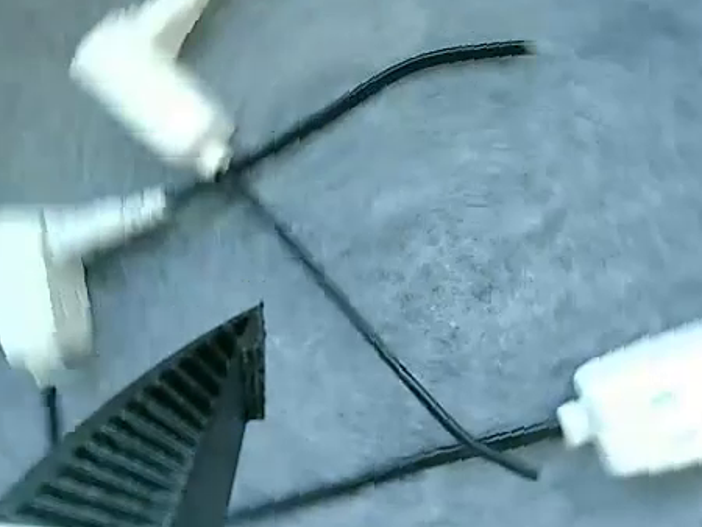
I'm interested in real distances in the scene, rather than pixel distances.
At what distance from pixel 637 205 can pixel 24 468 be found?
0.229m

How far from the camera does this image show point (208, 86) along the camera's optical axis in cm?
23.5

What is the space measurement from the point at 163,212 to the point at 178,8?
67mm

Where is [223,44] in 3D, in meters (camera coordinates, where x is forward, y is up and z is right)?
(0.233, 0.074, -0.043)

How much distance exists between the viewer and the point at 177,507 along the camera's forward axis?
8.7 centimetres

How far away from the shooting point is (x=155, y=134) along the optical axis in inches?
8.34

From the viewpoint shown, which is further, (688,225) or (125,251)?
(125,251)

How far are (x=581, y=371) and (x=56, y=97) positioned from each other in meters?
0.198

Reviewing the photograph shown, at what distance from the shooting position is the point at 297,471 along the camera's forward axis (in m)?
0.240

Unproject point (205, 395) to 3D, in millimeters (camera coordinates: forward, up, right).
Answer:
(109, -20, -23)

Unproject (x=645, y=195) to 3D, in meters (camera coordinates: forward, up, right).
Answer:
(0.216, 0.020, 0.087)

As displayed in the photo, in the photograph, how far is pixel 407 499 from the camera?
0.235 meters

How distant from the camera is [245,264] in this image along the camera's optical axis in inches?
9.35

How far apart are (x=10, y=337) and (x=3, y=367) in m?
0.041

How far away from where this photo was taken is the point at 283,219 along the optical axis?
0.768 ft

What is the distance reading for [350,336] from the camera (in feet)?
0.766

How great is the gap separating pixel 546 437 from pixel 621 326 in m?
0.041

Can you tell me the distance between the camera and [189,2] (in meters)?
0.224

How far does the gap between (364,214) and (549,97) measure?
0.067 m
